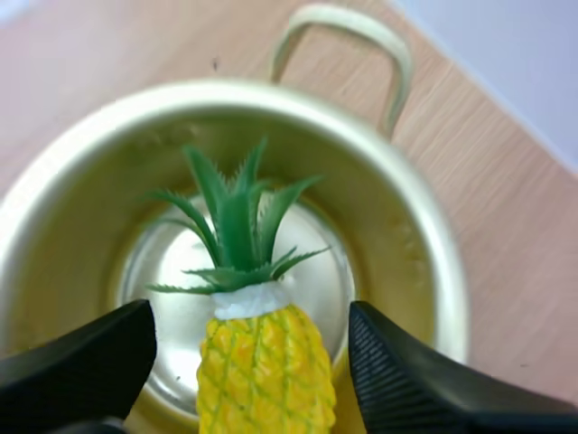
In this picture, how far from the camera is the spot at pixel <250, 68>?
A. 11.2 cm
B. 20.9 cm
B.
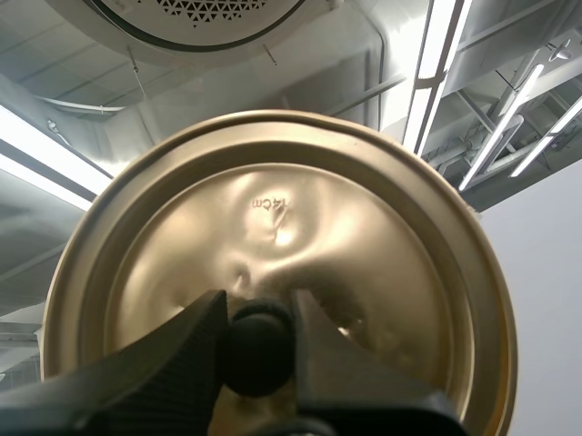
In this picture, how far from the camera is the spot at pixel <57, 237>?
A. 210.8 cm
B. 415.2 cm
A.
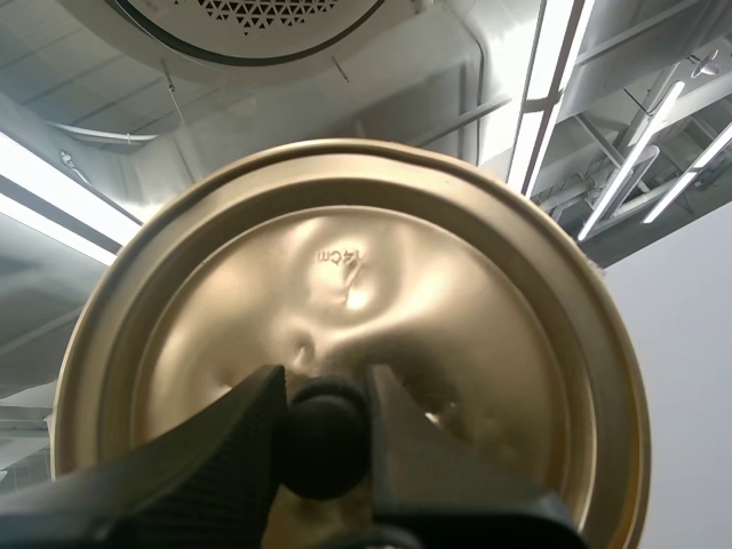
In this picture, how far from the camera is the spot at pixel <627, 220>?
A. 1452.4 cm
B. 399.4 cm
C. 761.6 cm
B.
